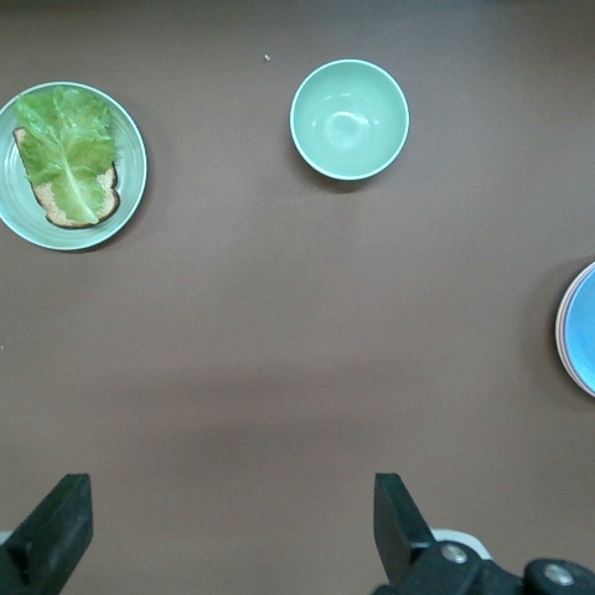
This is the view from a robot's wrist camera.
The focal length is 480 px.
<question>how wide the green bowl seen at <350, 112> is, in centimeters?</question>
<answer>13.6 cm.</answer>
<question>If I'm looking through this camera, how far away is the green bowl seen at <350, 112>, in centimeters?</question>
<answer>58.1 cm.</answer>
